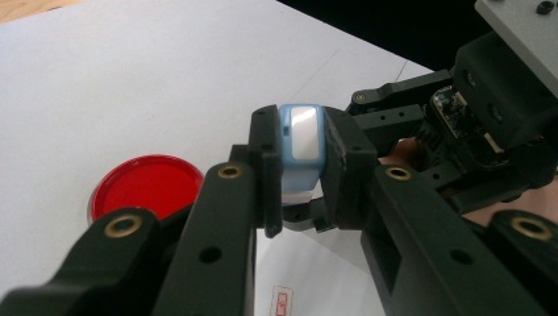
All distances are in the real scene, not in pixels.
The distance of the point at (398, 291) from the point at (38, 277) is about 203 millimeters.
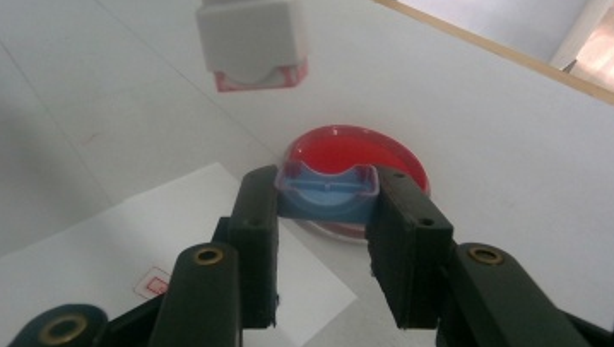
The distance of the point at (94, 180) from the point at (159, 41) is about 165 millimeters.
